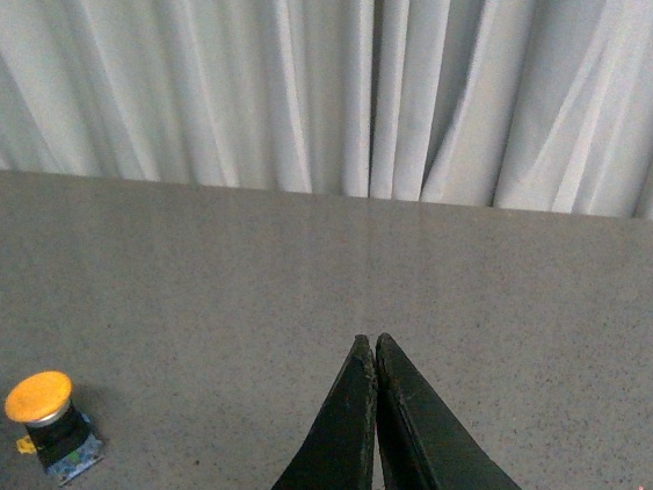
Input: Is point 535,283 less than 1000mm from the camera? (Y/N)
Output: Y
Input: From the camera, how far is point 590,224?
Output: 599mm
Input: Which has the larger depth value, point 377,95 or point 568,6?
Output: point 377,95
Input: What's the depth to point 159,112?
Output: 704mm
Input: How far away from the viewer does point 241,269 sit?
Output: 545mm
